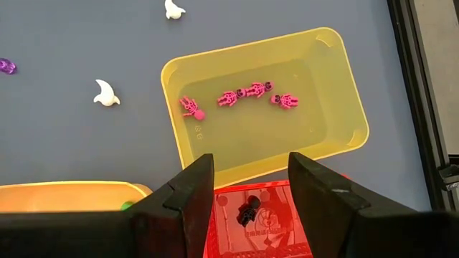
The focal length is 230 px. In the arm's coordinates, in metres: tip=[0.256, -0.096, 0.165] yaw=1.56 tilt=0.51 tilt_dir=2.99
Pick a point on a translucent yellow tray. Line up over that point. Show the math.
Translucent yellow tray: at (251, 132)
Spot straight below the gripper: (226, 165)
Error right in the picture: about 0.031 m
Error up in the picture: about 0.040 m
Picture right, in the arm's axes = (cos(yaw), sin(yaw)) = (cos(1.56), sin(1.56)) = (0.011, 1.000)
Picture up, in the arm's axes = (-sin(yaw), cos(yaw)) = (-1.000, 0.011)
Move = error right * picture right + error up * picture up = 0.031 * (0.011, 1.000) + 0.040 * (-1.000, 0.011) = (-0.040, 0.031) m
Goal = tip + move = (0.256, -0.096) + (-0.040, 0.031) = (0.216, -0.065) m
Distance to move = sqrt((-0.040)^2 + 0.031^2) = 0.051 m
Already lined up (within 0.02 m)? 0.051 >= 0.02, so no
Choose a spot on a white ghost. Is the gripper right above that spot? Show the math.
White ghost: at (105, 97)
Spot straight below the gripper: (226, 165)
Error right in the picture: about -0.138 m
Error up in the picture: about 0.075 m
Picture right, in the arm's axes = (cos(yaw), sin(yaw)) = (cos(1.56), sin(1.56)) = (0.011, 1.000)
Picture up, in the arm's axes = (-sin(yaw), cos(yaw)) = (-1.000, 0.011)
Move = error right * picture right + error up * picture up = -0.138 * (0.011, 1.000) + 0.075 * (-1.000, 0.011) = (-0.077, -0.137) m
Goal = tip + move = (0.256, -0.096) + (-0.077, -0.137) = (0.179, -0.233) m
Distance to move = sqrt((-0.077)^2 + (-0.137)^2) = 0.157 m
Lined up (within 0.02 m)? 0.157 >= 0.02, so no
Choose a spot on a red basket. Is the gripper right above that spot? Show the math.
Red basket: at (271, 239)
Spot straight below the gripper: (226, 165)
Error right in the picture: about 0.055 m
Error up in the picture: about -0.085 m
Picture right, in the arm's axes = (cos(yaw), sin(yaw)) = (cos(1.56), sin(1.56)) = (0.011, 1.000)
Picture up, in the arm's axes = (-sin(yaw), cos(yaw)) = (-1.000, 0.011)
Move = error right * picture right + error up * picture up = 0.055 * (0.011, 1.000) + (-0.085) * (-1.000, 0.011) = (0.086, 0.054) m
Goal = tip + move = (0.256, -0.096) + (0.086, 0.054) = (0.342, -0.042) m
Distance to move = sqrt(0.086^2 + 0.054^2) = 0.102 m
Lined up (within 0.02 m)? 0.102 >= 0.02, so no
